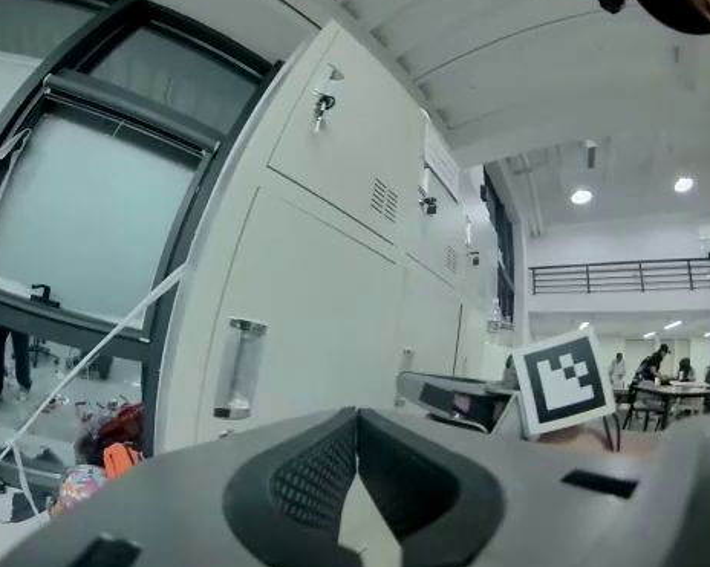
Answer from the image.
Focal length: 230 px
- hey which is further back, the spot at (410,369) or the handle located at (237,367)
(1) the handle located at (237,367)
(2) the spot at (410,369)
- (2)
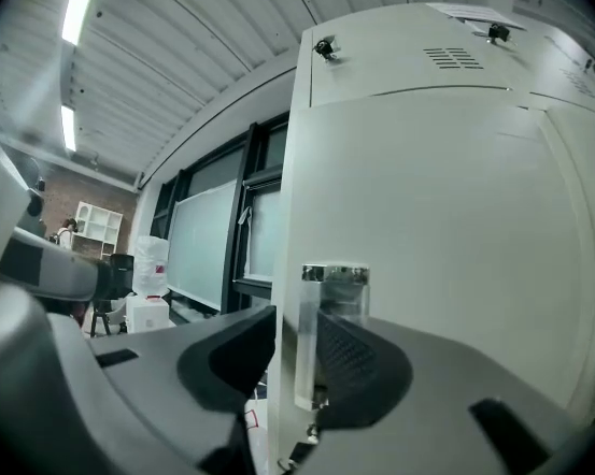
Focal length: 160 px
- hey which is further back, the spot at (306,261) or the door located at (435,234)
(1) the door located at (435,234)
(2) the spot at (306,261)
- (2)
